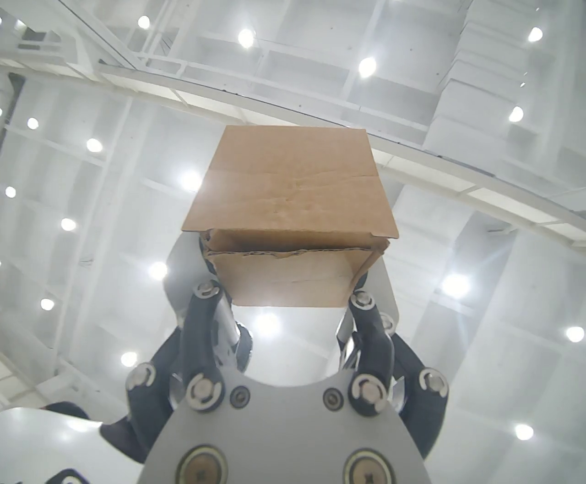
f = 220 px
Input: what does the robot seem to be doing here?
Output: holding up a cardboard box
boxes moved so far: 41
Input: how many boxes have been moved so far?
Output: 41 boxes have been moved so far.
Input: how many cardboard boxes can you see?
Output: there's just one cardboard box.
Input: What distance is there between the surface at 408,26 and the carton at 287,207 in m?
Output: Between the surface at 408,26 and the carton at 287,207, the distance is 8.65 metres.
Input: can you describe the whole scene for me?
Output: a grey and black robot gripper is gripping a brown cardboard box with a flap sticking out. behind it is a high white ceiling with beams and lots of bright round lights. part of some white and black equipment shows at the lower left.
